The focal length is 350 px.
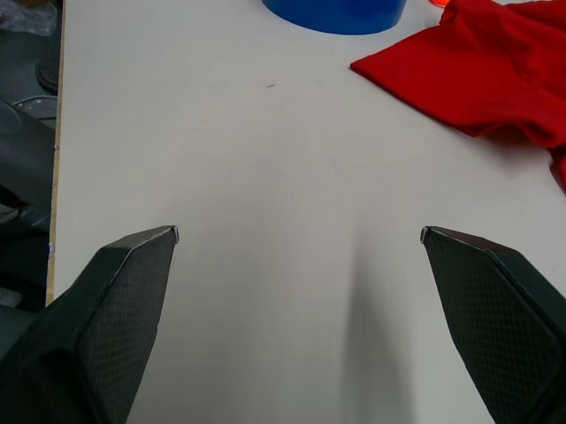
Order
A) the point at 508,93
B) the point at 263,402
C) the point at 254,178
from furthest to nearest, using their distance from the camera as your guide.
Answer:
the point at 508,93, the point at 254,178, the point at 263,402

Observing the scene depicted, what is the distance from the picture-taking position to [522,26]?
240 millimetres

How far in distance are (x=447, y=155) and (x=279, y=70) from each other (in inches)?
4.30

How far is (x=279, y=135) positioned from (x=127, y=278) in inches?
4.72

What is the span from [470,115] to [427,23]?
0.406ft

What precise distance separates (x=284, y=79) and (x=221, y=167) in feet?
0.268

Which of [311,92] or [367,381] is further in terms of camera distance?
[311,92]

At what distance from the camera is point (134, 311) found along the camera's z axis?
0.232 feet

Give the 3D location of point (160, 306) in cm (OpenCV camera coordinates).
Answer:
(-3.0, 2.4, 8.5)

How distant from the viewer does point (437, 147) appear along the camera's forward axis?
179 mm

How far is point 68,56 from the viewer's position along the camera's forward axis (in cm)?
20.4

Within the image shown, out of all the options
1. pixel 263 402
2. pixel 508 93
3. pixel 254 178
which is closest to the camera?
pixel 263 402

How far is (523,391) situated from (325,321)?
61 mm

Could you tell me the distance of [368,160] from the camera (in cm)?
16.8

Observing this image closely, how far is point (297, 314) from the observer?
0.115m

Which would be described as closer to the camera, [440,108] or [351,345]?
[351,345]

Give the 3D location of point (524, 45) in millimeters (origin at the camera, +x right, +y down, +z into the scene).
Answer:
(167, -112, 239)

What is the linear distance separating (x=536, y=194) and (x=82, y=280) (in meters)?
0.187

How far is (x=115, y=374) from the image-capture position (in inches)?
2.44

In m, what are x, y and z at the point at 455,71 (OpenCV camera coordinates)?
(0.113, -0.089, 0.227)

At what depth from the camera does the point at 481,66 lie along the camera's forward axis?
0.778 ft

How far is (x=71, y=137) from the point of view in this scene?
0.529ft
